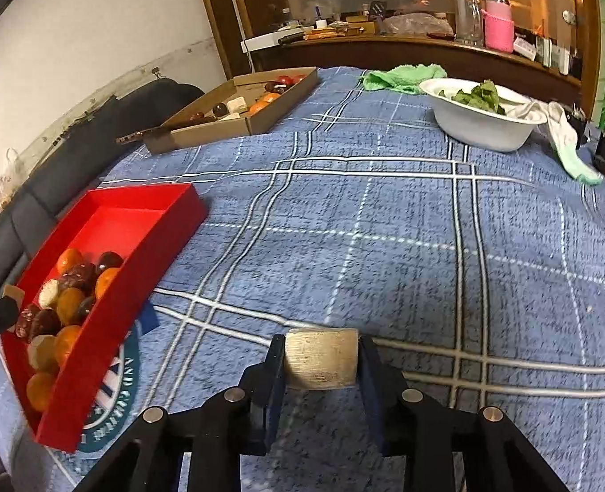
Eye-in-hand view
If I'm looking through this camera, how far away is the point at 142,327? Roughly 6.2 inches.
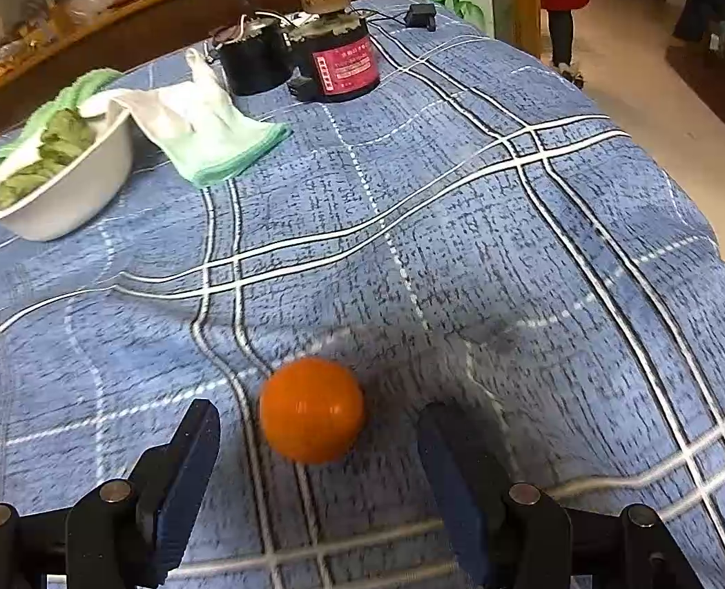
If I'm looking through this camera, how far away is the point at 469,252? Roughly 6.6 inches.
